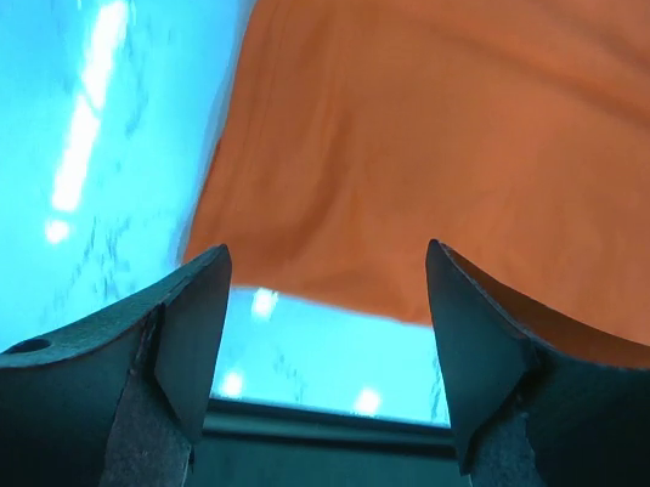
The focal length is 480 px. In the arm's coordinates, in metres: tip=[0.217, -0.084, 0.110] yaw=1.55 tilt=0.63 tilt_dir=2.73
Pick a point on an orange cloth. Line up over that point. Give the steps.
Orange cloth: pixel (476, 77)
Spot straight below the gripper: (274, 176)
Error right in the picture ≈ 0.111 m
Error up in the picture ≈ 0.047 m
Picture right, in the arm's axes = (cos(yaw), sin(yaw)) = (cos(1.55), sin(1.55)) = (0.021, 1.000)
Picture up, in the arm's axes = (-sin(yaw), cos(yaw)) = (-1.000, 0.021)
Move = error right × picture right + error up × picture up = 0.111 × (0.021, 1.000) + 0.047 × (-1.000, 0.021) = (-0.045, 0.112) m
New position = tip + move = (0.217, -0.084) + (-0.045, 0.112) = (0.172, 0.028) m
Length of the move = √((-0.045)² + 0.112²) = 0.121 m
Lined up to begin with (within 0.02 m)? 0.121 ≥ 0.02, so no
